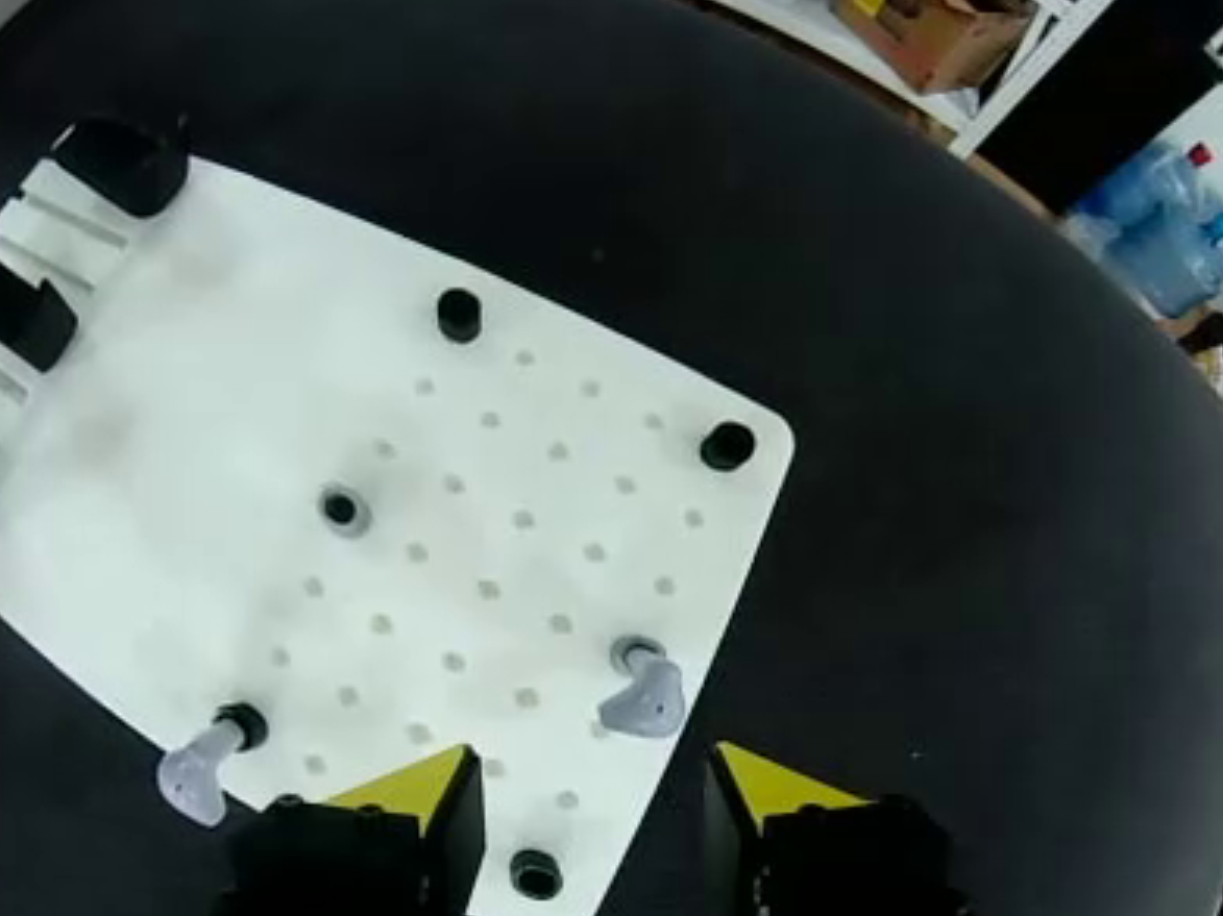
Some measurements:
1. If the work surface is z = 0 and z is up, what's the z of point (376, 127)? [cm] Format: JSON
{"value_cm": 0}
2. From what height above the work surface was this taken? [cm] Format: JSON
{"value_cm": 17}
